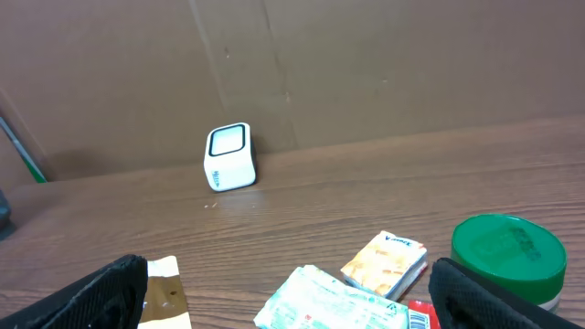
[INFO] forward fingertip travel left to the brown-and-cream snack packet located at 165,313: 0.149 meters
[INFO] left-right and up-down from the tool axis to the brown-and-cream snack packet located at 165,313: 0.135 meters to the left, 0.209 meters down
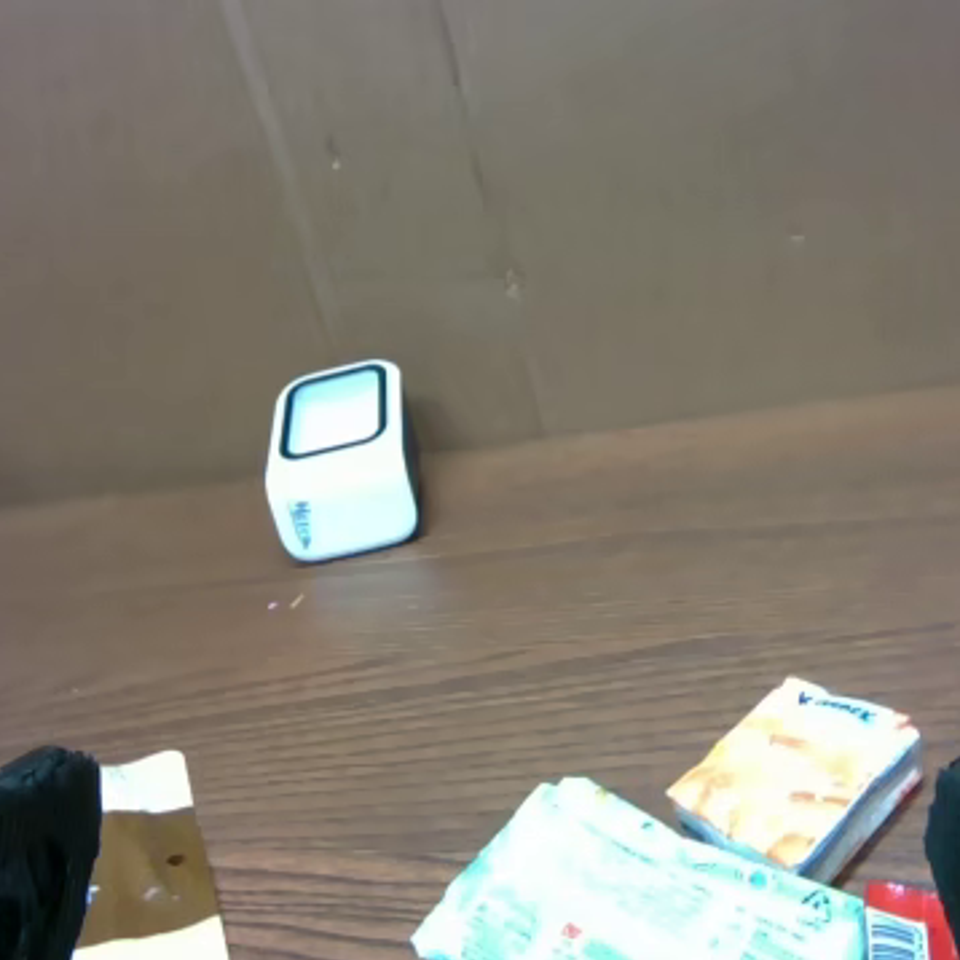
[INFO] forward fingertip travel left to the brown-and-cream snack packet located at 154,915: 0.151 meters
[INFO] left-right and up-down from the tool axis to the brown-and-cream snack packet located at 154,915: 0.136 meters to the left, 0.209 meters down
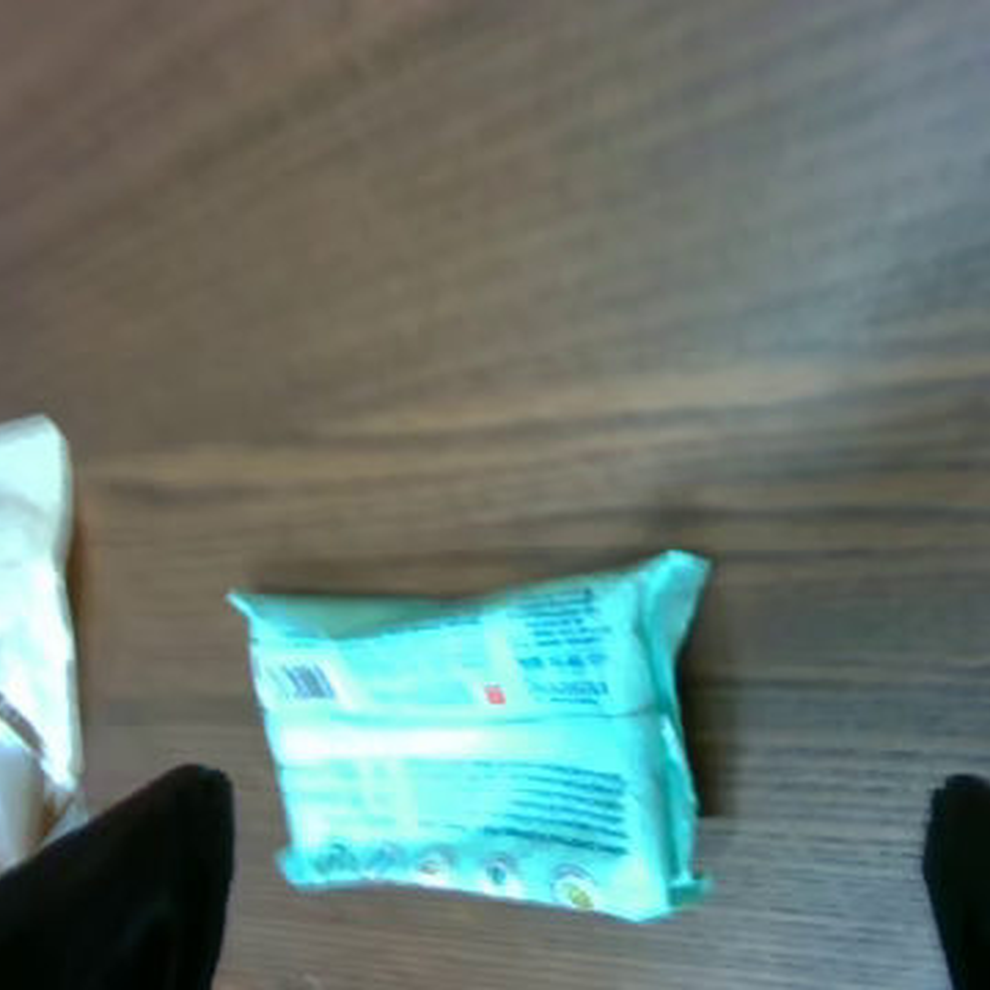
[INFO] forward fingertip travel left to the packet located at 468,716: 0.091 meters
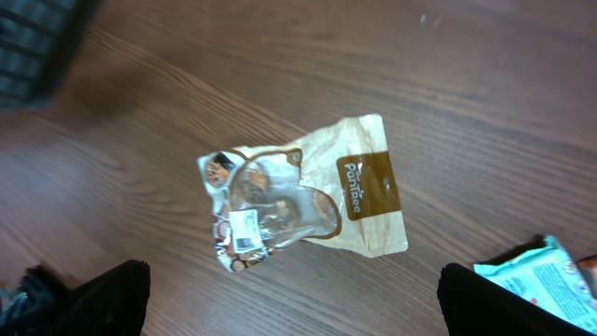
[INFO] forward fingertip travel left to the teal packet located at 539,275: 0.143 meters
